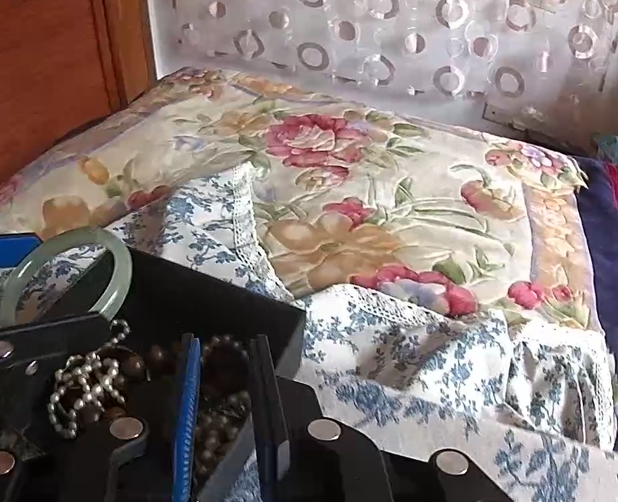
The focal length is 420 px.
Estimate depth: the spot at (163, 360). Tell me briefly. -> Roughly 217 mm.
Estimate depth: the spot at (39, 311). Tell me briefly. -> Roughly 254 mm.
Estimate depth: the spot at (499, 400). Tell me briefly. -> Roughly 487 mm.
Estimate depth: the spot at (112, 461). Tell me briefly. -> Roughly 62 mm.
